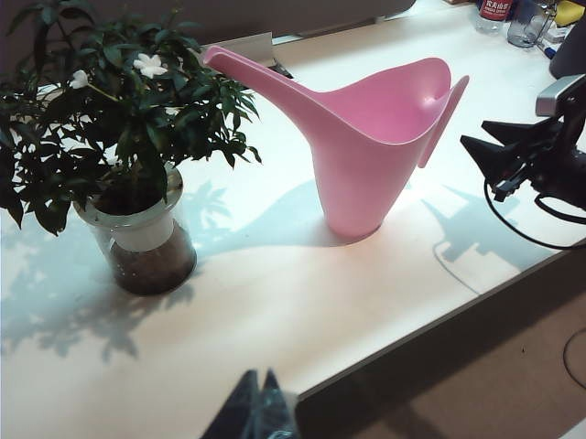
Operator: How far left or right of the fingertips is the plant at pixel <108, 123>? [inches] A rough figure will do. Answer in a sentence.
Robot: For the fingers to line up with the plant at pixel <108, 123>, the hand should shift 5 inches left.
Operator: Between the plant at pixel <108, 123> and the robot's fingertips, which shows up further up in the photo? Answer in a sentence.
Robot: The plant at pixel <108, 123> is further up in the photo.
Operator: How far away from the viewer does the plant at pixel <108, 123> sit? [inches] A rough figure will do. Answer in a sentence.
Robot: Seen from the camera, the plant at pixel <108, 123> lies at a depth of 12 inches.
